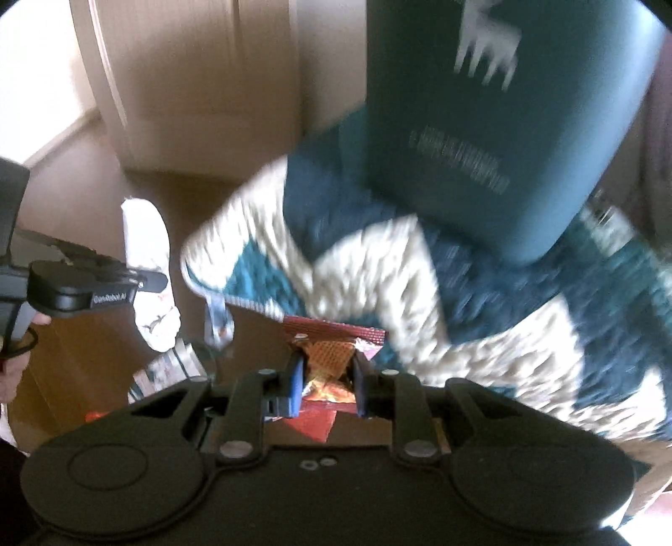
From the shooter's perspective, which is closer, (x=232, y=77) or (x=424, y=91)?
(x=424, y=91)

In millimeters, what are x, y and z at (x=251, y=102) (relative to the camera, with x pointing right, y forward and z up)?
(-188, 647, 440)

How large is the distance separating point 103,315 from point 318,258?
2.179 feet

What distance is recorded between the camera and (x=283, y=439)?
492mm

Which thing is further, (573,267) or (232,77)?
(232,77)

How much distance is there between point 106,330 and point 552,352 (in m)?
0.815

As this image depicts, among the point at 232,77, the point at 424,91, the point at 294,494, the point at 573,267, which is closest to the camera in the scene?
the point at 294,494

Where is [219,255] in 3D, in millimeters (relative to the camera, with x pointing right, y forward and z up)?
(-119, 324, 32)

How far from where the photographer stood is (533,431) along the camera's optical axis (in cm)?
5.5

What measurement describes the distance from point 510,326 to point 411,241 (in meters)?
0.101

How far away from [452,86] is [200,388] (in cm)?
19.9

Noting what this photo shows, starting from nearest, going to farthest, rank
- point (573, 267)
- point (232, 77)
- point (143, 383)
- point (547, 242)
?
point (547, 242)
point (573, 267)
point (143, 383)
point (232, 77)

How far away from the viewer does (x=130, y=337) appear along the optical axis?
59.6 centimetres

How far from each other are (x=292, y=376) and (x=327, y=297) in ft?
0.621

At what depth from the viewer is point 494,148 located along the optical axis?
16.2 centimetres

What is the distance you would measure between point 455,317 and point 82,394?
745mm

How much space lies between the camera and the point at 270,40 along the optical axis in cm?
50.0

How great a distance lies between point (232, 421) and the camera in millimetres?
66

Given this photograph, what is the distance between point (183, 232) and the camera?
0.769m

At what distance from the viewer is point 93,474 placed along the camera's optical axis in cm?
3.8

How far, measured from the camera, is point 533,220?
0.182 meters

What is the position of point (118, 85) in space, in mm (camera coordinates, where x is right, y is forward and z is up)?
(-646, 645, 611)

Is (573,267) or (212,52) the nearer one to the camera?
(573,267)
